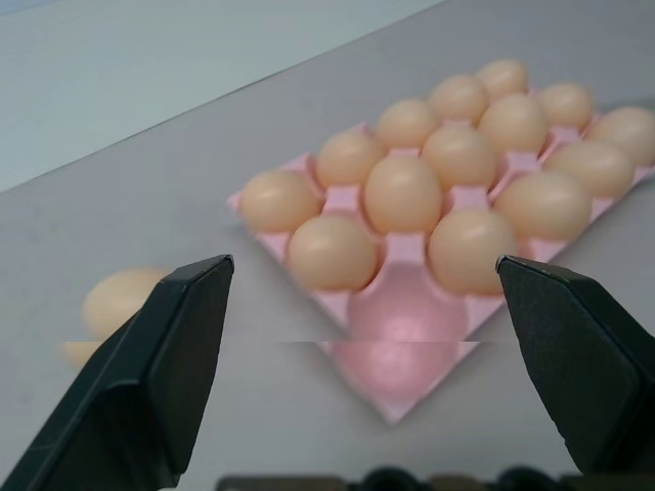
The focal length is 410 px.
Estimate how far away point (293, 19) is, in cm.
45.1
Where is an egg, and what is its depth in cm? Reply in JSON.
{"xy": [403, 196], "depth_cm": 18.9}
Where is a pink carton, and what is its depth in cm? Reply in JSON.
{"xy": [407, 326], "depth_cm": 18.4}
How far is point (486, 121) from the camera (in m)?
0.235
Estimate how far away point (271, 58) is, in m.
0.384
